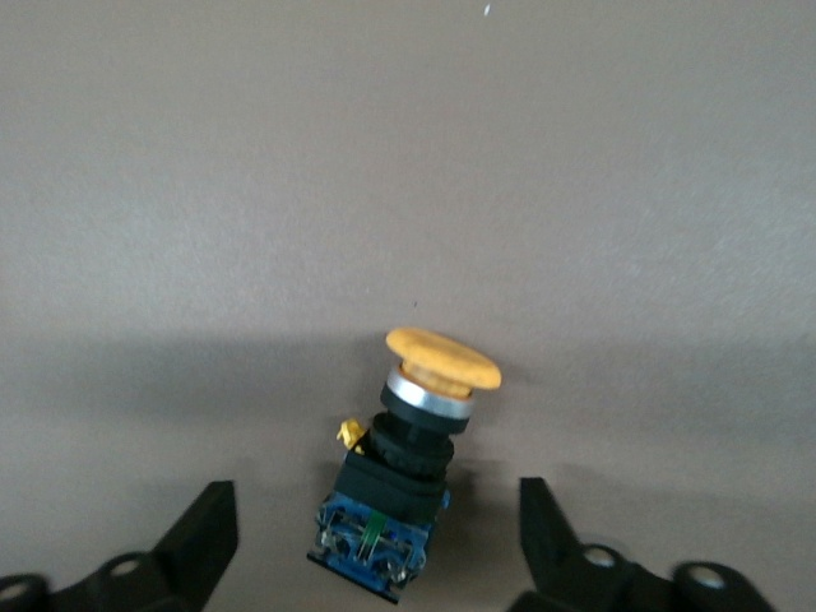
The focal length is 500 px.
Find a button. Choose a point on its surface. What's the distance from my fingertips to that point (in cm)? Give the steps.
Where the fingertips would meet: pixel (378, 487), depth ≈ 16.4 cm
Button: pixel (411, 448), depth ≈ 15.1 cm
Forward = object depth - fingertip depth = 15.1 - 16.4 = -1.3 cm
Right of the fingertips ≈ 1.1 cm
Down from the fingertips ≈ -1.7 cm
Total distance = √(forward² + right² + down²) = √((-1.3)² + 1.1² + (-1.7)²) = 2.4 cm
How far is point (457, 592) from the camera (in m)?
0.175
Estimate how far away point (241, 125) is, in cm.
19.1
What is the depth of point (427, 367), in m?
0.151
